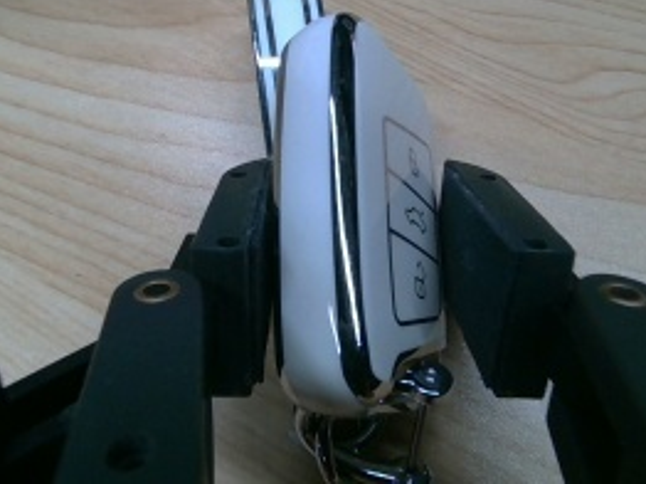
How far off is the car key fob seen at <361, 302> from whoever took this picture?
Looks like 72mm.
